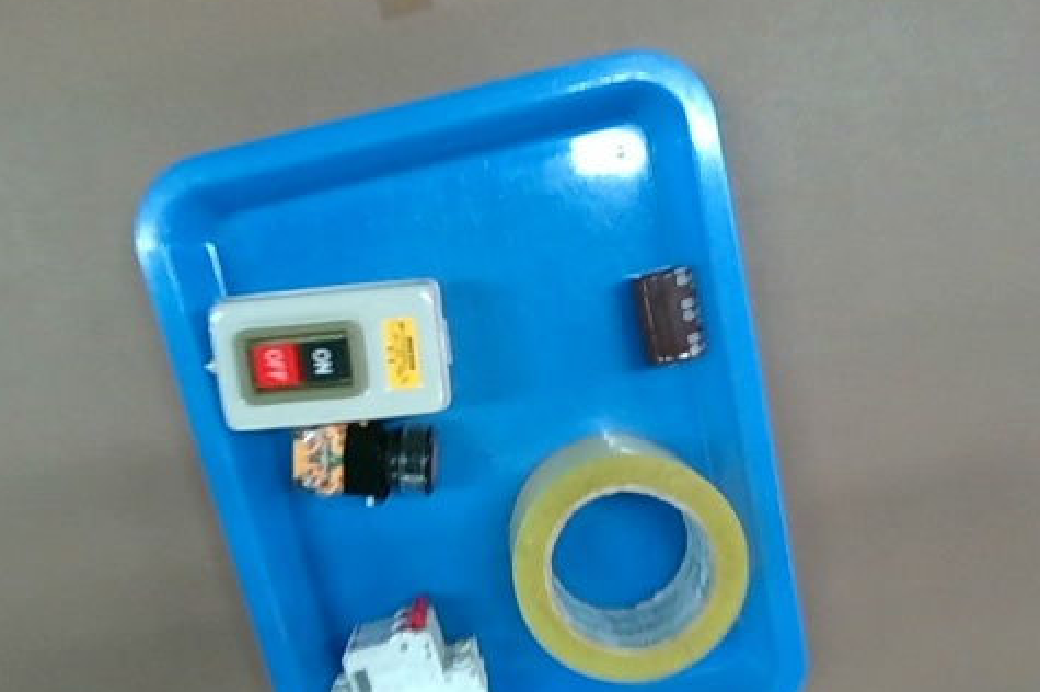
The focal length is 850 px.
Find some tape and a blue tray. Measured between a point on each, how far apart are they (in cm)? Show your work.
Tape: pixel (664, 633), depth ≈ 41.1 cm
Blue tray: pixel (528, 193), depth ≈ 40.2 cm
Gap in the image plane ≈ 22.1 cm
Depth gap = 41.1 − 40.2 = 0.9 cm
Straight-line distance = √(gap in the image plane² + depth gap²) = √(22.1² + 0.9²) = 22.1 cm
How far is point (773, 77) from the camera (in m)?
0.394
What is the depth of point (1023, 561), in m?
0.452
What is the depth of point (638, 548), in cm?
44.4
